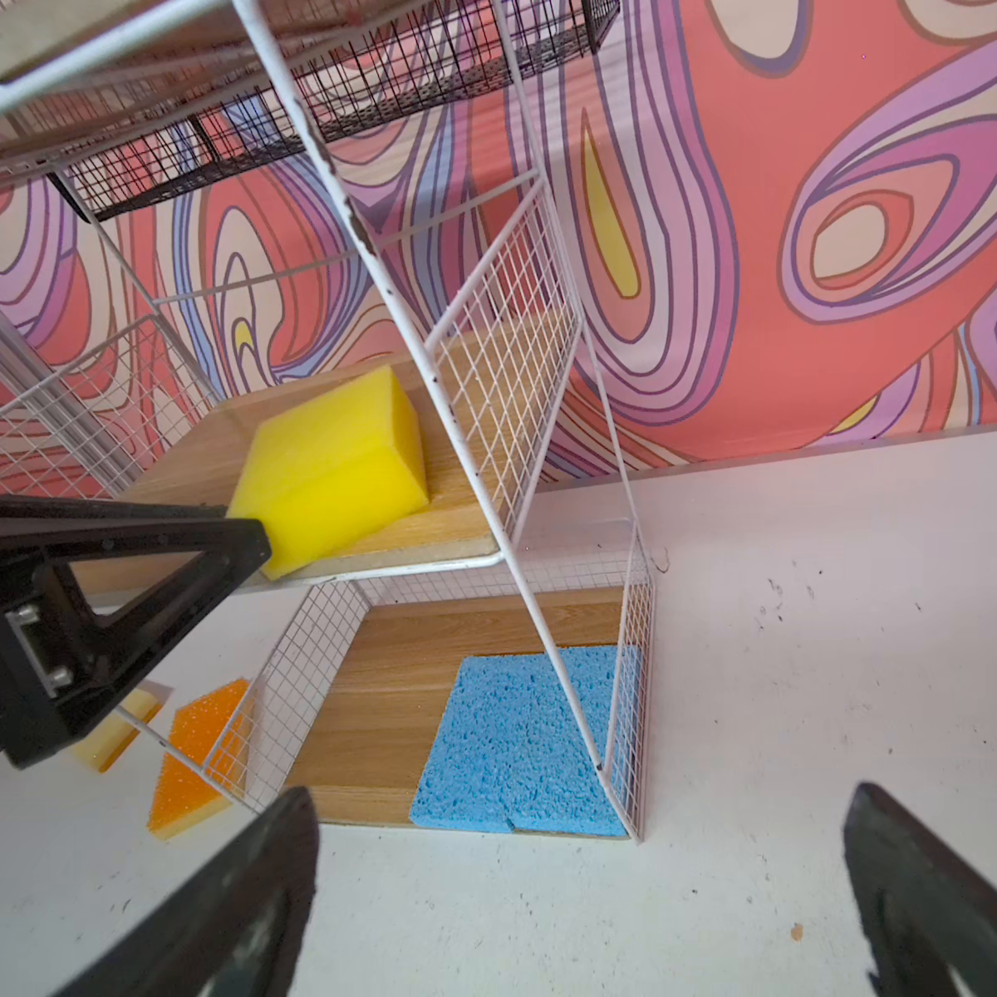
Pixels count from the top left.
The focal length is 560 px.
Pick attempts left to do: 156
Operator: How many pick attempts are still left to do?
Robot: There are 156 pick attempts left to do.
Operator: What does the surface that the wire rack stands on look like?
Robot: The rack stands on a plain white surface with a few small marks and specks.
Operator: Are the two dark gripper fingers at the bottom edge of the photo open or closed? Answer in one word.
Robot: Open
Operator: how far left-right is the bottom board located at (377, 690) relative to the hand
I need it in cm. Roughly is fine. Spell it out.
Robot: Seventeen centimetres to the left.
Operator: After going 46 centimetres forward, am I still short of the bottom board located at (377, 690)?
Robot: No.
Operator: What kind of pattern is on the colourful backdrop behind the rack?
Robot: It has swirling, psychedelic loops and teardrop shapes with dark outlines.
